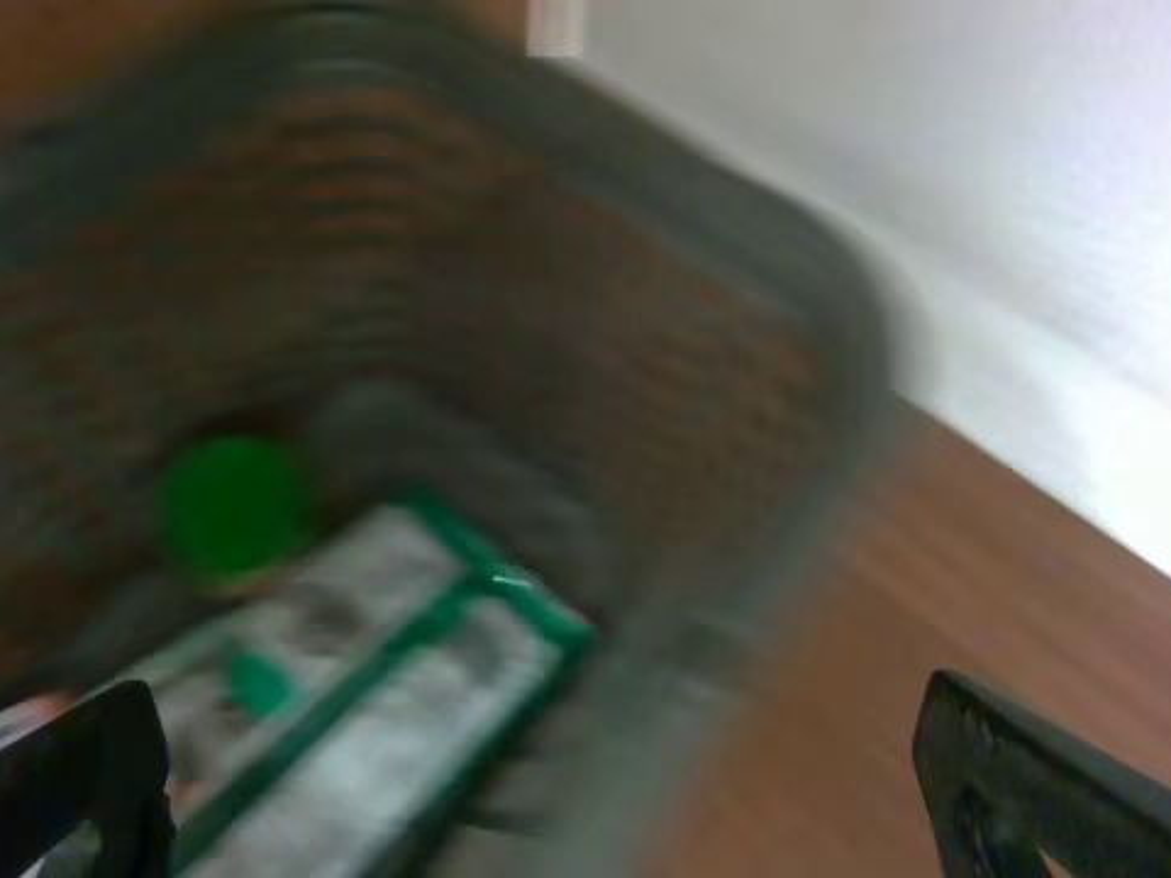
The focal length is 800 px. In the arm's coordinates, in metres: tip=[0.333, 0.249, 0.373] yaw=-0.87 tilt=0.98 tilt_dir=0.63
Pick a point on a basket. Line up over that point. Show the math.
Basket: pixel (345, 242)
Going straight down, the gripper lands at: (474, 848)
Offset right in the image ≈ -0.080 m
Offset up in the image ≈ 0.263 m
Image right, in the arm's axes = (cos(yaw), sin(yaw)) = (cos(-0.87), sin(-0.87)) = (0.645, -0.764)
Image up, in the arm's axes = (-sin(yaw), cos(yaw)) = (0.764, 0.645)
Move = offset right × image right + offset up × image up = -0.080 × (0.645, -0.764) + 0.263 × (0.764, 0.645) = (0.149, 0.231) m
Target = tip + move = (0.333, 0.249) + (0.149, 0.231) = (0.482, 0.480) m
Distance to move = √(0.149² + 0.231²) = 0.275 m
Lined up before moving (within 0.02 m)? 0.275 ≥ 0.02, so no
